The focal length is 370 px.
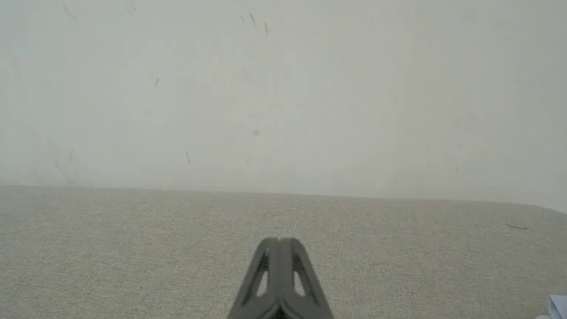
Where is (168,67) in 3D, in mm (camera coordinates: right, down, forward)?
(-183, -145, 605)

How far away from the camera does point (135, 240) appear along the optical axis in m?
0.365

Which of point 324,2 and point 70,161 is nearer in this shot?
point 324,2

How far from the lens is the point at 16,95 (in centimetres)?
68.0

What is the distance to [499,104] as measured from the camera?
535 millimetres

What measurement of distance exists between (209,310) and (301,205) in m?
0.195

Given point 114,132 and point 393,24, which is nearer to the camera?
point 393,24

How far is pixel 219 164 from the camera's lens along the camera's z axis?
663 millimetres

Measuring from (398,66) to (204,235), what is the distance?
14.27 inches

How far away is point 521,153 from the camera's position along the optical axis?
555mm

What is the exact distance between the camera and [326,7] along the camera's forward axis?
526 millimetres

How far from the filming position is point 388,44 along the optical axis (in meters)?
0.530

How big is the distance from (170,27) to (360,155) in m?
0.355

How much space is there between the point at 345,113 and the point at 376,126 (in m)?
0.051

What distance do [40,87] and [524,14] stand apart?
2.514 feet

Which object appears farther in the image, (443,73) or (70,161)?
(70,161)

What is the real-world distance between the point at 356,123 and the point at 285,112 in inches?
4.44

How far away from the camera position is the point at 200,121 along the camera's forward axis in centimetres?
63.4

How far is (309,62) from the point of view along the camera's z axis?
0.560m

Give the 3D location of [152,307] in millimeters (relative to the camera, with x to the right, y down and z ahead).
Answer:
(-102, 115, 275)

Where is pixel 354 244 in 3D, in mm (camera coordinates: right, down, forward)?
(71, 85, 358)
